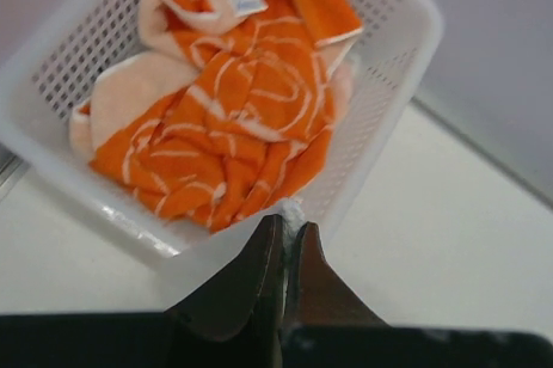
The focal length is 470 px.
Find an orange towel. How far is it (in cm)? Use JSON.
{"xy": [260, 23], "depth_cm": 48.7}
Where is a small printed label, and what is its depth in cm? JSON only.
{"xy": [244, 1], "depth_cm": 46.8}
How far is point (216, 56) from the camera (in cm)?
44.3
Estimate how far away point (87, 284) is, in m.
0.404
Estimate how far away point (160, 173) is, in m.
0.407
